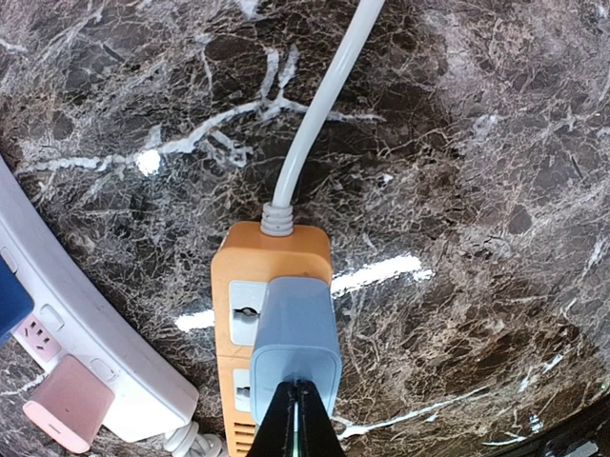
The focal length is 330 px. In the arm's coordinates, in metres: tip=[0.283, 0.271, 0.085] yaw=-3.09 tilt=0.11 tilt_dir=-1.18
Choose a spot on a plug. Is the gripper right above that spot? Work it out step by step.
Plug: pixel (69, 405)
Going straight down, the gripper lands at: (302, 284)
Offset right in the picture: about -0.124 m
Offset up in the picture: about -0.052 m
Picture right, in the arm's axes = (cos(yaw), sin(yaw)) = (cos(-3.09), sin(-3.09)) = (-0.999, -0.052)
Picture up, in the arm's axes = (-sin(yaw), cos(yaw)) = (0.052, -0.999)
Move = offset right * picture right + offset up * picture up = -0.124 * (-0.999, -0.052) + (-0.052) * (0.052, -0.999) = (0.121, 0.058) m
Goal = tip + move = (0.283, 0.271) + (0.121, 0.058) = (0.404, 0.329) m
Length of the move = sqrt(0.121^2 + 0.058^2) = 0.134 m
Lined up (within 0.02 m)? 0.134 >= 0.02, so no
